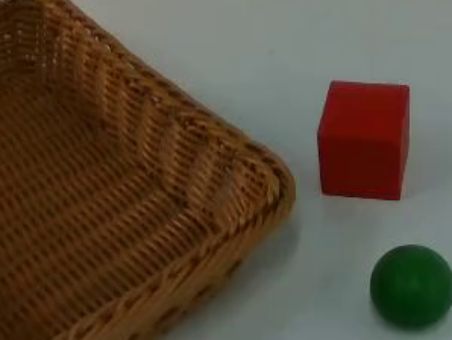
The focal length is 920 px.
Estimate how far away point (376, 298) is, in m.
0.471
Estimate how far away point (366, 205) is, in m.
0.545
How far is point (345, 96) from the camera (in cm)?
53.0
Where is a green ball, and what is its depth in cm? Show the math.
Location: (411, 287)
Edge pixels: (412, 245), (412, 331)
Size in the image = 331 - 245 = 86 px
Real size ≈ 4.4 cm
Depth = focal length * real size / size in the image = 920 * 4.4 / 86 = 47.1 cm
